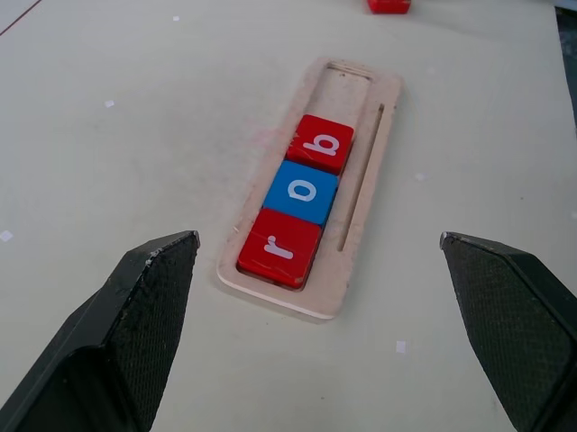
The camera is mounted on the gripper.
From the lens, the point at 412,198 is about 19.2cm away.
The distance between the camera and the point at 174,146 comes out to 20.1cm.
As the crow flies, the point at 317,126 to the point at 421,142 is 6.4cm.
